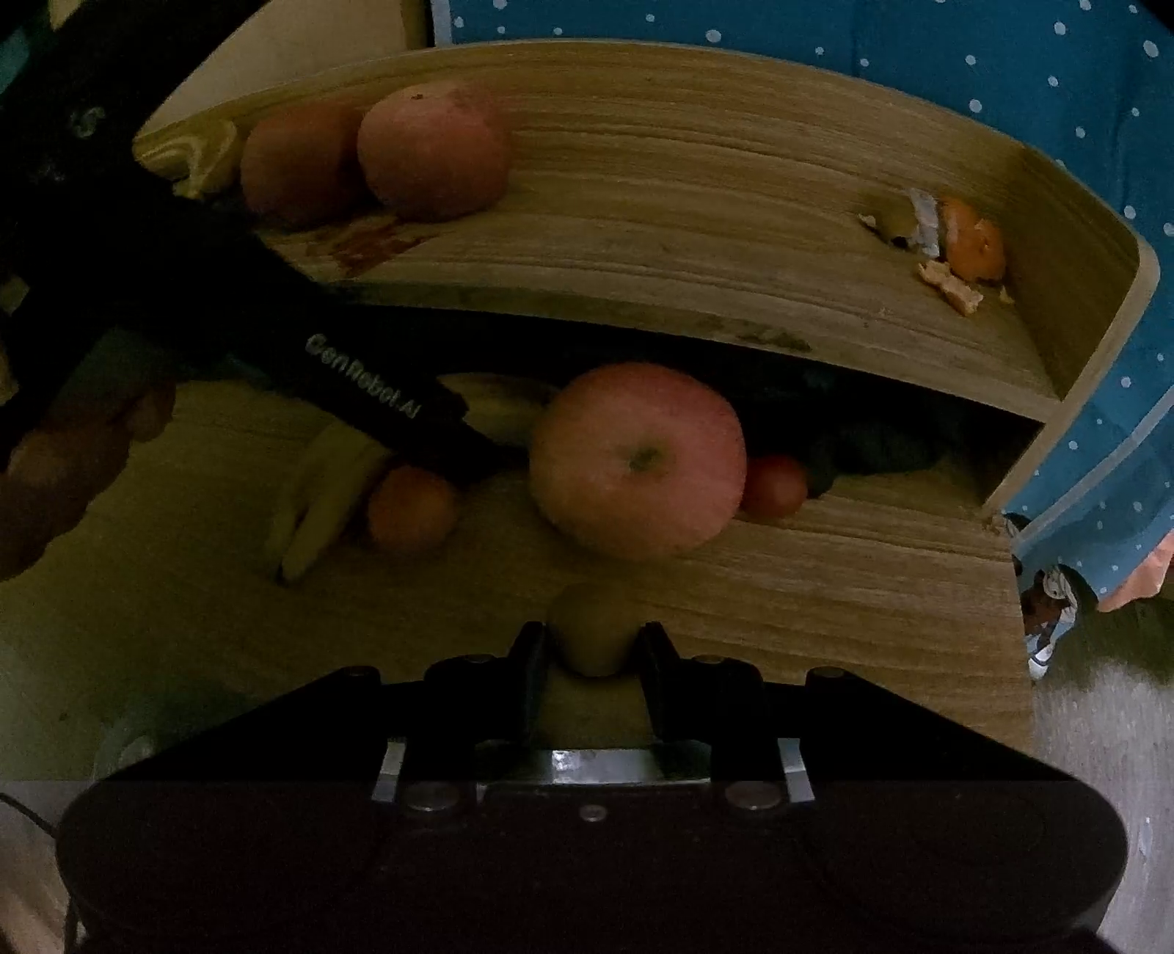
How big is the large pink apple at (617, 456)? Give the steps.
Actual span ≈ 6.3 cm
Edges: (533, 440), (743, 482)
Apparent span = √((743 - 533)² + (482 - 440)²) = 214 px
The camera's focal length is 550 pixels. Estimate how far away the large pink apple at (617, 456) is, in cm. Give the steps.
Depth = focal length × actual span / apparent span = 550 × 6.3 / 214 = 16.2 cm
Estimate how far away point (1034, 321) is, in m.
0.16
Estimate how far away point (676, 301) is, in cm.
16.6
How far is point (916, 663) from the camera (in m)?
0.16
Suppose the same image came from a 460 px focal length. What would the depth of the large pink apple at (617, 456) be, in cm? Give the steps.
Depth = focal length × actual span / apparent span = 460 × 6.3 / 214 = 13.5 cm
